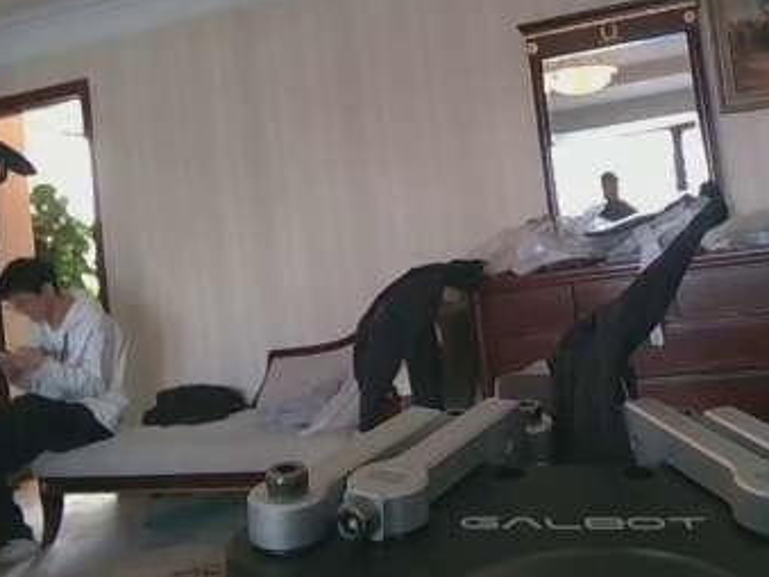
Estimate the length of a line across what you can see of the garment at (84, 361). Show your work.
Actual size: about 38.7 cm
Endpoints: (66, 400), (107, 313)
Size in the image = sqrt((107 - 66)^2 + (400 - 313)^2) = 96 px
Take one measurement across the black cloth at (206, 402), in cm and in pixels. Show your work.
Actual size: about 41.1 cm
Endpoints: (154, 407), (244, 400)
Size in the image = sqrt((244 - 154)^2 + (407 - 400)^2) = 90 px
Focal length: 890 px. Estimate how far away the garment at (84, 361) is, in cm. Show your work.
Distance = focal length * actual size / size in the image = 890 * 38.7 / 96 = 358.8 cm
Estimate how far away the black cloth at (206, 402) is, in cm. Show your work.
Distance = focal length * actual size / size in the image = 890 * 41.1 / 90 = 406.4 cm
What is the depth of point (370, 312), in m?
3.17
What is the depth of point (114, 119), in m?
4.55
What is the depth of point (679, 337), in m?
3.10
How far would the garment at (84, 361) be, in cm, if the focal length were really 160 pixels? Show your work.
Distance = focal length * actual size / size in the image = 160 * 38.7 / 96 = 64.5 cm
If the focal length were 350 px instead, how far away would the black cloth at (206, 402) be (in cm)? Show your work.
Distance = focal length * actual size / size in the image = 350 * 41.1 / 90 = 159.8 cm
